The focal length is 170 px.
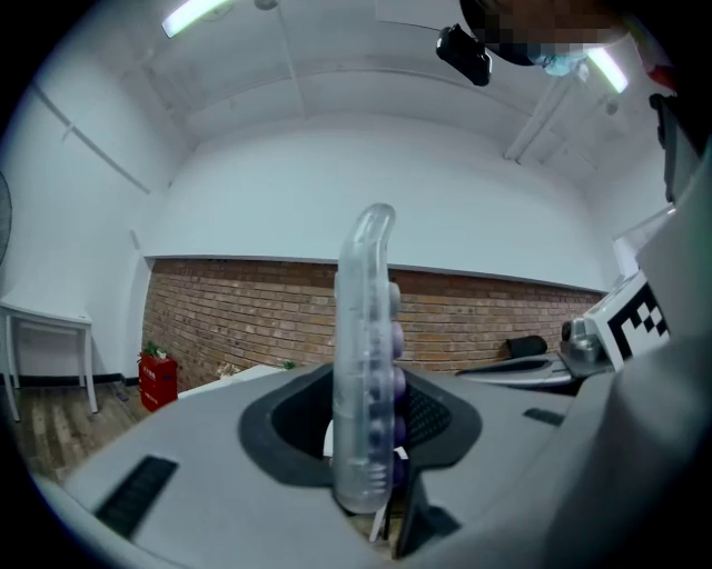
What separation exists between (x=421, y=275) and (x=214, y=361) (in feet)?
5.07

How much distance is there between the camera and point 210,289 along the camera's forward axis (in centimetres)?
103.9

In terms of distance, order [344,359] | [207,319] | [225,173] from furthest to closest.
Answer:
[225,173]
[207,319]
[344,359]

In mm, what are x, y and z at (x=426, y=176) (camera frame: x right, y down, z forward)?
(472, -719, 959)

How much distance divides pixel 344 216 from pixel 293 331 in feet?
2.49

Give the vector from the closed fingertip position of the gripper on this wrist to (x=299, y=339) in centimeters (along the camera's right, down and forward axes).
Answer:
(-34.4, 28.4, 83.9)

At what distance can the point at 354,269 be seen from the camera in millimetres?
86

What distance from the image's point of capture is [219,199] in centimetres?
104.5

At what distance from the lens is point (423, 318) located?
96.0 centimetres

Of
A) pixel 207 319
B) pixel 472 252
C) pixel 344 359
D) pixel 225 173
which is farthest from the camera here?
pixel 225 173

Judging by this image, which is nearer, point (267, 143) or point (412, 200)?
point (412, 200)

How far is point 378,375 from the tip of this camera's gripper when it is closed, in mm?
40

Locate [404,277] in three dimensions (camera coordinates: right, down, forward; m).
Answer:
(0.302, -0.039, 1.022)

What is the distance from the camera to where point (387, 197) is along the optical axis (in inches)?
37.31

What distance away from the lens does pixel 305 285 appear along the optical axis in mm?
1027

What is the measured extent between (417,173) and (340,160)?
540mm

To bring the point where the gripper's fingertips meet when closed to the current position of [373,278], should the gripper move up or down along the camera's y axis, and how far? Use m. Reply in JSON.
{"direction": "up", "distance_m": 0.056}

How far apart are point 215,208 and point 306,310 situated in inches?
43.81

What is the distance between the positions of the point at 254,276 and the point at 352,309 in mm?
1200

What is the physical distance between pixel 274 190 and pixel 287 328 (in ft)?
3.09

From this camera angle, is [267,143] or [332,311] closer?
[332,311]

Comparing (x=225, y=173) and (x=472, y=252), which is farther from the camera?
(x=225, y=173)

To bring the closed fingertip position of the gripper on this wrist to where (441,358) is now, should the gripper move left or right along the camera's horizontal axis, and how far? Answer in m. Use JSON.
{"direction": "right", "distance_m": 0.504}

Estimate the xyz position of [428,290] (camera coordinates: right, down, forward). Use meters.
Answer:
(0.456, 0.045, 0.999)

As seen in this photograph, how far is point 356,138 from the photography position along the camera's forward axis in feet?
3.50

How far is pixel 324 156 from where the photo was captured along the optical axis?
3.446ft

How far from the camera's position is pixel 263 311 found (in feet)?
3.26
